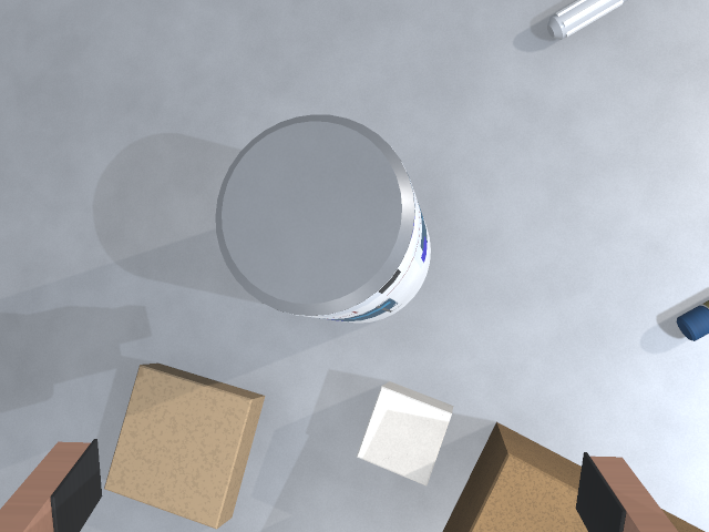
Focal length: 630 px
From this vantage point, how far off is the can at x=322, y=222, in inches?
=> 8.7 inches
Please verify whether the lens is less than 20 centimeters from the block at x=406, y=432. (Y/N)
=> N
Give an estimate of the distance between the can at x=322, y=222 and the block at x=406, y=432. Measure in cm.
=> 11.5 centimeters
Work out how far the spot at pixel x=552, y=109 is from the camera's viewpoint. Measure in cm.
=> 32.1 centimeters
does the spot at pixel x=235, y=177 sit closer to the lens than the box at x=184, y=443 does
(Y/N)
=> Y
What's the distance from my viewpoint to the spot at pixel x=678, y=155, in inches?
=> 12.1 inches
